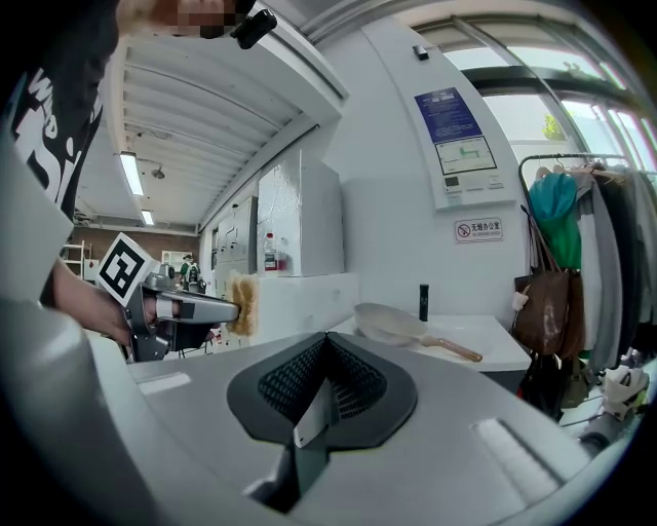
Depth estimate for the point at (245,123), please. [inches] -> Somewhere near 48.2 inches.
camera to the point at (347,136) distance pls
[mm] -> It's 1009 millimeters away.
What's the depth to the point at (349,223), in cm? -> 99.1 centimeters.
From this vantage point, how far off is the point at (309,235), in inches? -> The camera is 28.1 inches from the point at (309,235).
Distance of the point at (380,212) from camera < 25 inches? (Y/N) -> N
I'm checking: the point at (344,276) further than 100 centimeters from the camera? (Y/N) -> N
